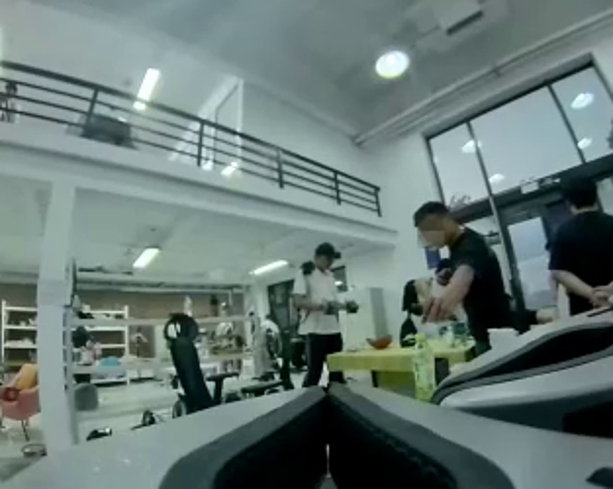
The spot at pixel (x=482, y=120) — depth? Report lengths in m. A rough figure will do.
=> 4.7 m
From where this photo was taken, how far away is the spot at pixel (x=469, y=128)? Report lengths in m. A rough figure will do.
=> 4.9 m
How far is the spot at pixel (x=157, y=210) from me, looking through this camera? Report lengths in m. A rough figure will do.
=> 3.0 m
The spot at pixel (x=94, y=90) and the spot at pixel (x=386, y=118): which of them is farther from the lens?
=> The spot at pixel (x=386, y=118)
